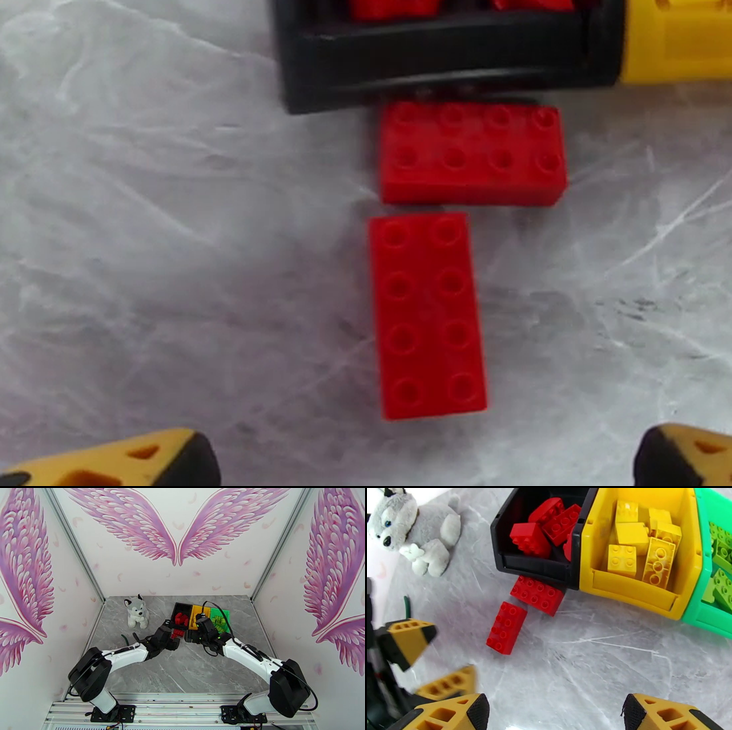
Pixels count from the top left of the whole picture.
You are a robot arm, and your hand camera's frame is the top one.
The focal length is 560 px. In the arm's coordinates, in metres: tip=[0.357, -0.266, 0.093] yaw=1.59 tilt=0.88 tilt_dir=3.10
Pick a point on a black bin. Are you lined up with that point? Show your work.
Black bin: at (445, 56)
Spot straight below the gripper: (413, 436)
Error right in the picture ≈ 0.008 m
Error up in the picture ≈ 0.120 m
Picture right, in the arm's axes = (cos(yaw), sin(yaw)) = (cos(1.59), sin(1.59)) = (-0.019, 1.000)
Picture up, in the arm's axes = (-sin(yaw), cos(yaw)) = (-1.000, -0.019)
Move = error right × picture right + error up × picture up = 0.008 × (-0.019, 1.000) + 0.120 × (-1.000, -0.019) = (-0.120, 0.006) m
Goal = tip + move = (0.357, -0.266) + (-0.120, 0.006) = (0.237, -0.260) m
Distance to move = √((-0.120)² + 0.006²) = 0.120 m
Lined up (within 0.02 m)? 0.120 ≥ 0.02, so no
